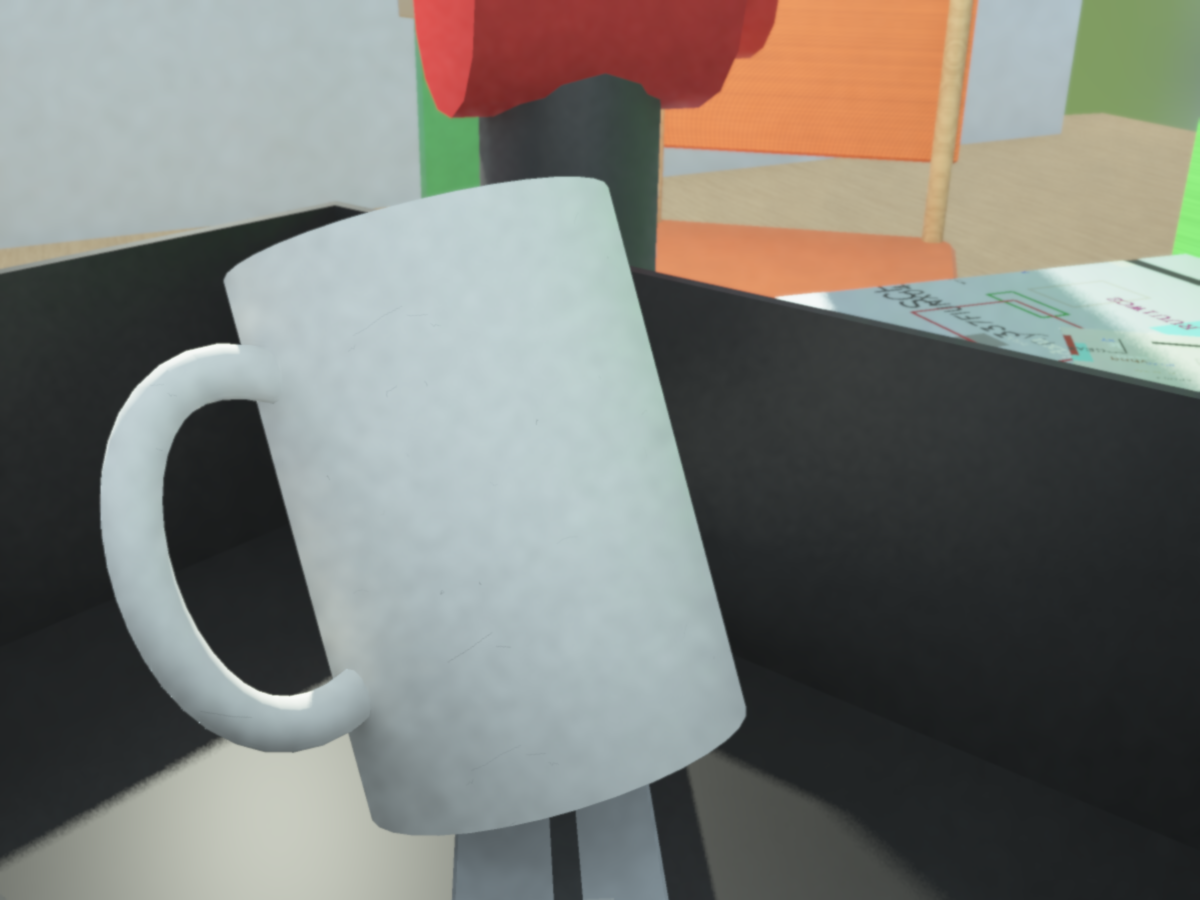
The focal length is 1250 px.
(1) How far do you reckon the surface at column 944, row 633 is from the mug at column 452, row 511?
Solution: 18.0 cm or so.
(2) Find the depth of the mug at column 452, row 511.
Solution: That's 21.8 cm.
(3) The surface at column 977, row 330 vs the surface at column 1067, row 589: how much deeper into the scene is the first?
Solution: It's 40.6 cm deeper.
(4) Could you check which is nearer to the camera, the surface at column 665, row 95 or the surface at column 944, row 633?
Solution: Should be the surface at column 944, row 633.
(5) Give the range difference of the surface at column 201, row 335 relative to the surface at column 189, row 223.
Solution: Roughly -315.5 cm.
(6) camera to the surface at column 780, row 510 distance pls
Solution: That's 36.9 cm.
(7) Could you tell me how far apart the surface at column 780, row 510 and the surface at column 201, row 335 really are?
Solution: I get 20.4 cm.
